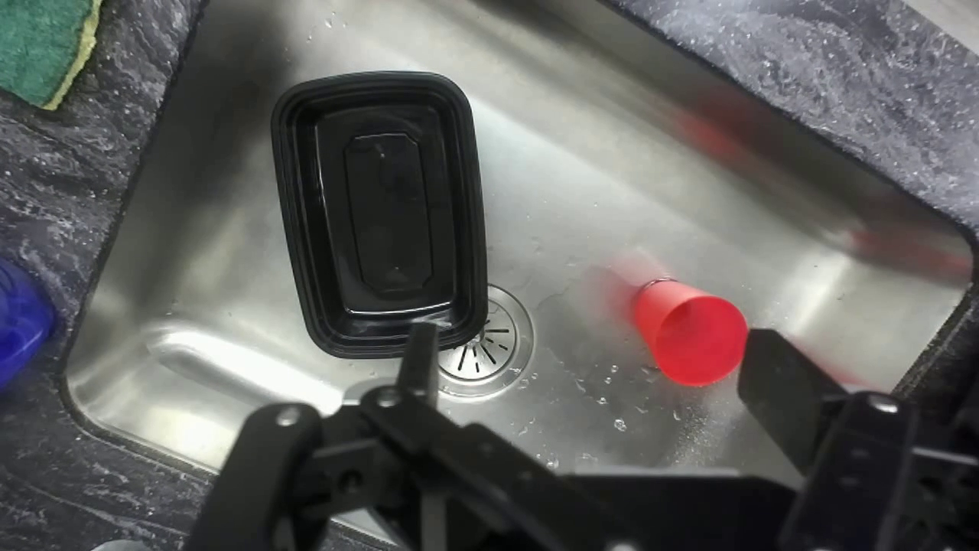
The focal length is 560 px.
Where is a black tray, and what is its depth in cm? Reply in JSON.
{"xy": [372, 128], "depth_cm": 45.4}
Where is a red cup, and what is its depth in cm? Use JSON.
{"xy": [691, 326], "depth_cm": 44.9}
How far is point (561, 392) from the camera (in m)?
0.548
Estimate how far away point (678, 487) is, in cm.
9.4
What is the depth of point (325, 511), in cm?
11.4
